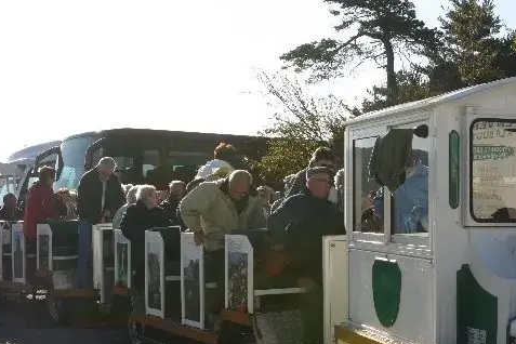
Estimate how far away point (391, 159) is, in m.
5.102
